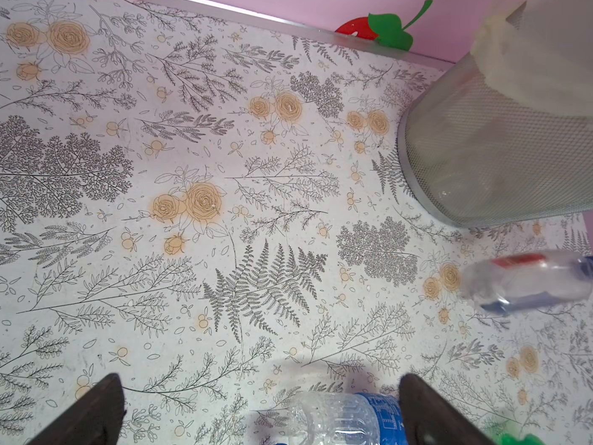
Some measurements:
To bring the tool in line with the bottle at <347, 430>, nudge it right.
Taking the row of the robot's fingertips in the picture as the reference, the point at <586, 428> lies below it.
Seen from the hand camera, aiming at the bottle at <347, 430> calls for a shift down.
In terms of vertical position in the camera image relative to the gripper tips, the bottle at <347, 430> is further down.
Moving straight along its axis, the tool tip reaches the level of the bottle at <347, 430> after 10 centimeters.
